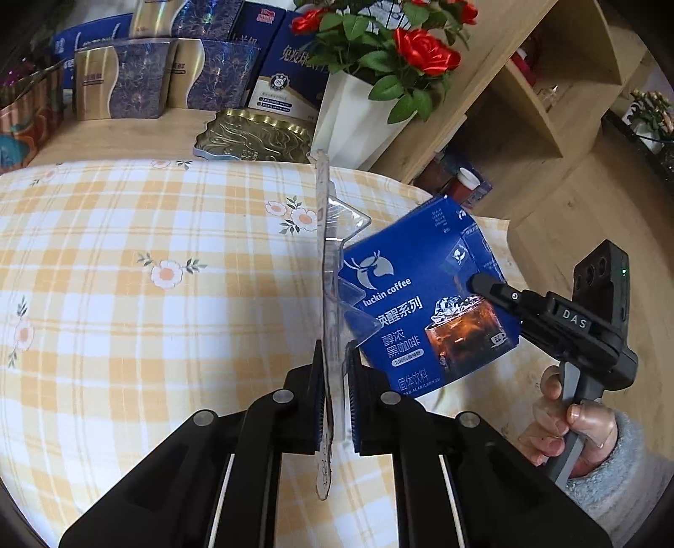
Which is farther away in this picture, the spot at pixel (171, 366) or the spot at pixel (235, 248)? spot at pixel (235, 248)
Which is the far one, the spot at pixel (170, 120) or the spot at pixel (217, 330)? spot at pixel (170, 120)
What depth does the camera see the spot at pixel (188, 278) at (centimeters)? Digits only. 20.4
Where along the depth axis is the spot at pixel (404, 249), counting from the camera (centimeters)? Digits only. 20.8
